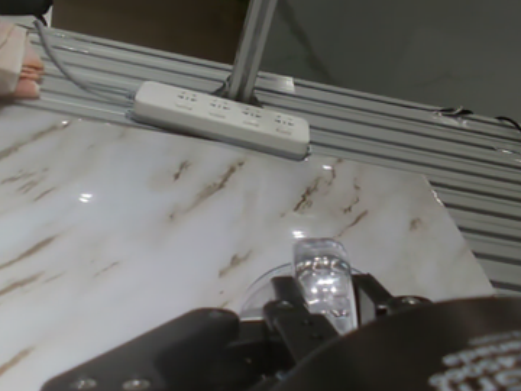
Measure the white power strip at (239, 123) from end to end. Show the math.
Physical size ≈ 22.1 cm
Opposite edges: (134, 99), (309, 140)
Size in the image = √((309 - 134)² + (140 - 99)²) = 180 px
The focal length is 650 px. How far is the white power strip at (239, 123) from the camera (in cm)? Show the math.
Depth = focal length × physical size / size in the image = 650 × 22.1 / 180 = 79.8 cm
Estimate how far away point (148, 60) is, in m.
0.976
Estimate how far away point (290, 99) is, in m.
0.964
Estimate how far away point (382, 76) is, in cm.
206.1
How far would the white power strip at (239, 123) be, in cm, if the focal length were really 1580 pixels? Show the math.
Depth = focal length × physical size / size in the image = 1580 × 22.1 / 180 = 194.0 cm
